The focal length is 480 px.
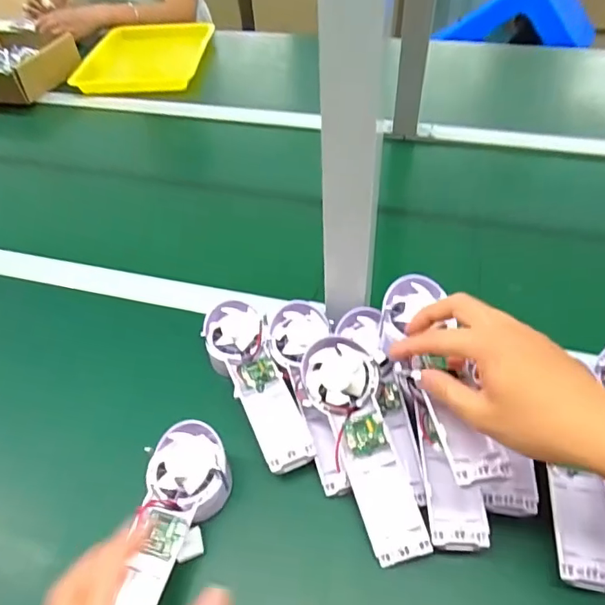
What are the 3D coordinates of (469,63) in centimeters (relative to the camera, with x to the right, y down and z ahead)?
(49.5, -70.9, 143.1)

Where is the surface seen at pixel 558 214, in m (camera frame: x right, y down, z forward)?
(0.706, -0.241, 1.332)

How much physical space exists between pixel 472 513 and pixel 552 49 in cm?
135.8

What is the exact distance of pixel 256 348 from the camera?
1.551ft

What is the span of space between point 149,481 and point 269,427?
0.10m

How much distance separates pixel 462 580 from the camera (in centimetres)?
35.2

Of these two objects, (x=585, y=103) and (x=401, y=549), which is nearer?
(x=401, y=549)

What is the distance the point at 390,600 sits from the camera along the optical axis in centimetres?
35.0

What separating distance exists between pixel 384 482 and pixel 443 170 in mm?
1104

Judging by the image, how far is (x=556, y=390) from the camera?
0.28 metres

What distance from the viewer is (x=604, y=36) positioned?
202.4 cm

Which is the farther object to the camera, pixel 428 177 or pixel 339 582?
pixel 428 177

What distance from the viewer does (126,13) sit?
3.873ft

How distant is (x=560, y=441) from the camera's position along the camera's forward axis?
273 millimetres

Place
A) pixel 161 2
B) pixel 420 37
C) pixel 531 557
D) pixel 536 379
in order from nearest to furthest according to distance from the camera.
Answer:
pixel 536 379
pixel 531 557
pixel 420 37
pixel 161 2

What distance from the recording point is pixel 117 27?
3.879ft

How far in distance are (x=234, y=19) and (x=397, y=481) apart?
63.87 inches

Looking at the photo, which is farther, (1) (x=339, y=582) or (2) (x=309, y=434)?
(2) (x=309, y=434)

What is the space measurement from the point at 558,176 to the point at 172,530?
4.257ft

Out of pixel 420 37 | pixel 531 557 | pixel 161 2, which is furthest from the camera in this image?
pixel 161 2

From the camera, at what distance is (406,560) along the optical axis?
0.36 metres

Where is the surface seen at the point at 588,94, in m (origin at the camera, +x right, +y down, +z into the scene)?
(0.749, -0.544, 1.266)

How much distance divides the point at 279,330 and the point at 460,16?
1310mm
